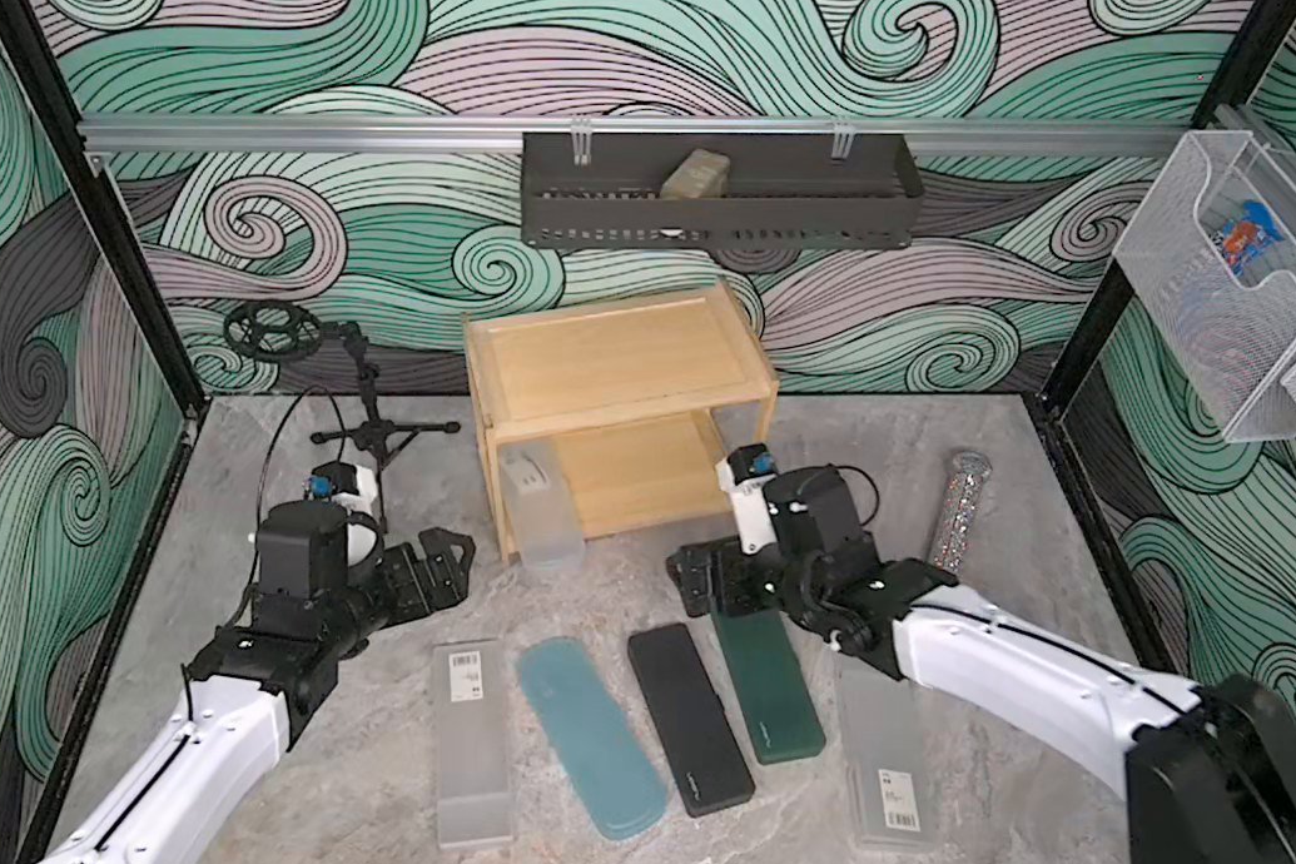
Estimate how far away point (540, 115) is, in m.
0.981
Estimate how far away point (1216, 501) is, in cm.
97.5
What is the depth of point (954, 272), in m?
1.125
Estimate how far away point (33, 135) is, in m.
0.932
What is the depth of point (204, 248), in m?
1.106
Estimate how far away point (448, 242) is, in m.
1.102
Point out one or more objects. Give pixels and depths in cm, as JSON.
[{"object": "black pencil case", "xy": [711, 768], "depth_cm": 88.2}, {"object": "beige block in tray", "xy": [700, 174], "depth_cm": 92.8}, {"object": "black mini tripod stand", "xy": [266, 329], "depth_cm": 95.7}, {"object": "blue red packet", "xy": [1245, 238], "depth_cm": 85.1}]
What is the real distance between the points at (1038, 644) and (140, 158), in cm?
100.2
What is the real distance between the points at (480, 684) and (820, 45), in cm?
73.5
